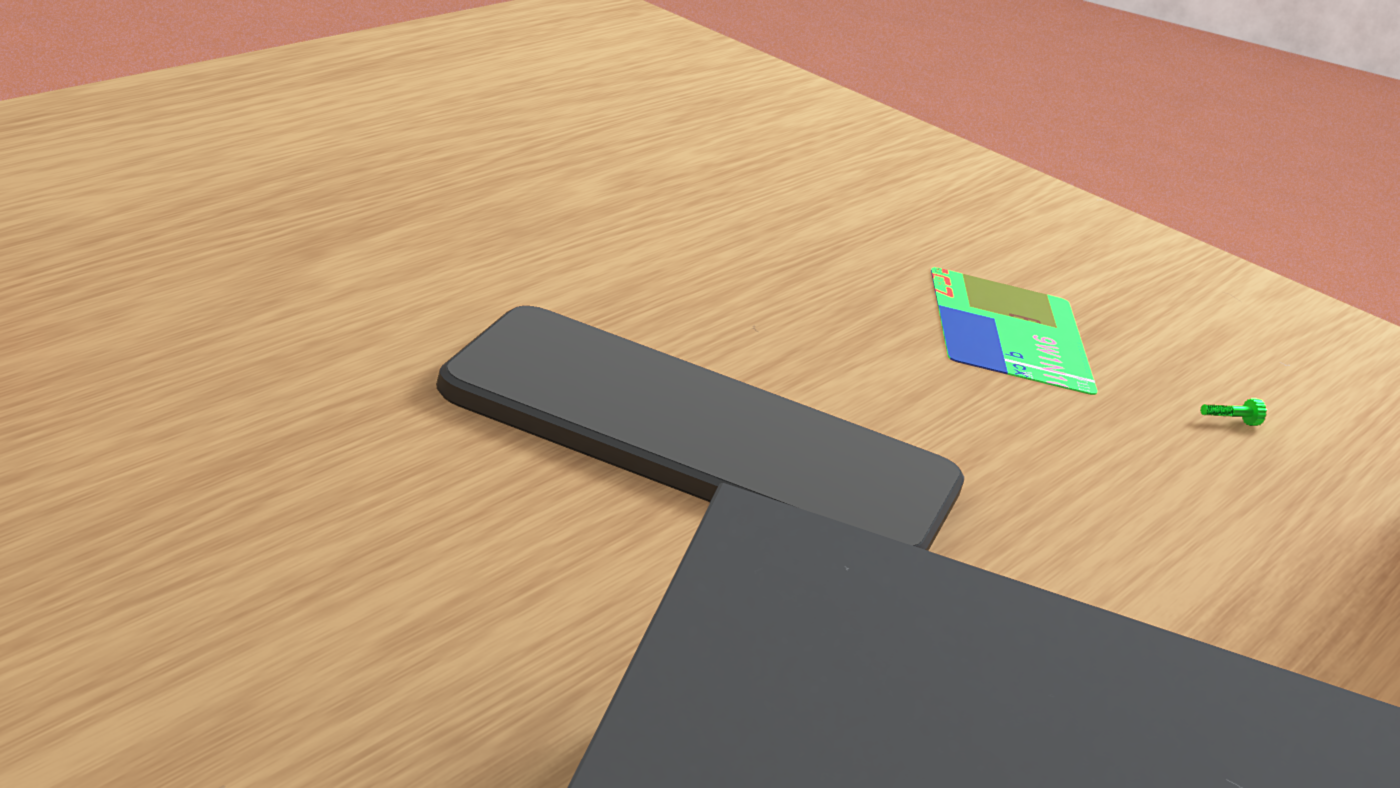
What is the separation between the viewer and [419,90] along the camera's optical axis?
3.242 ft

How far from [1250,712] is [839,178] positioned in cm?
48.8

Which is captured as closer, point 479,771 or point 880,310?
point 479,771

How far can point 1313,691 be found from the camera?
582mm

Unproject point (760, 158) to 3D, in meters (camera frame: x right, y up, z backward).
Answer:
(0.024, 0.094, -1.020)

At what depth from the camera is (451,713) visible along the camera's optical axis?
601mm

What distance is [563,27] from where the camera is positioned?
111.0 centimetres

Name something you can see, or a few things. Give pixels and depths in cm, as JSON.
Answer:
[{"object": "bolt", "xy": [1246, 411], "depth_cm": 89.1}]

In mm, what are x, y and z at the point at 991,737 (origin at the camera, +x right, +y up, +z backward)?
(60, -71, -526)

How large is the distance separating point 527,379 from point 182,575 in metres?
0.160

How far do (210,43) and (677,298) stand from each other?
2.187 metres

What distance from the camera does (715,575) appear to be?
0.559 metres

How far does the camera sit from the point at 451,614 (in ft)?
2.103

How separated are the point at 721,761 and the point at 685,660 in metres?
0.036

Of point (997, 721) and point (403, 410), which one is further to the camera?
point (403, 410)

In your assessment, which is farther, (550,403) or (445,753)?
(550,403)

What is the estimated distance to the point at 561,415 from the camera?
74.1cm

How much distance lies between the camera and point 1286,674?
1.924 feet
